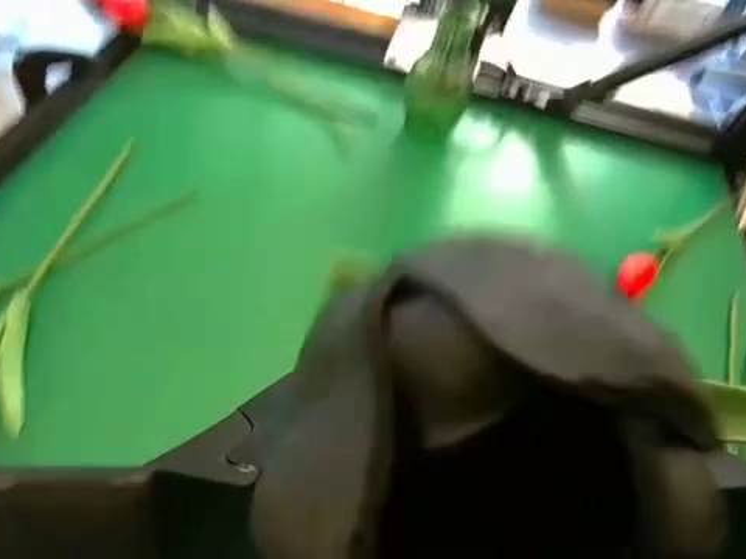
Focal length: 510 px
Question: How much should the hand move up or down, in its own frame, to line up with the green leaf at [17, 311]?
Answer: down: 82 mm

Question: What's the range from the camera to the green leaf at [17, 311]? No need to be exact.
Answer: ~351 mm

